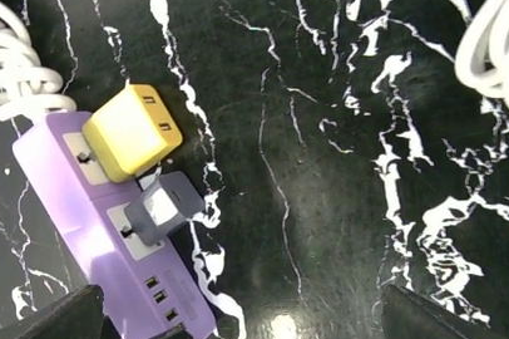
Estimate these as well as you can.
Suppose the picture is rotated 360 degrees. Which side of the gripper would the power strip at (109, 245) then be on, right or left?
Left
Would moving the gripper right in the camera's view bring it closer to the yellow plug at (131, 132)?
No
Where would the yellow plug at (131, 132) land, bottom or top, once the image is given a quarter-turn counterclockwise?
Bottom
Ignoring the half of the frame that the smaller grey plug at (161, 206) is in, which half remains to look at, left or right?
Right
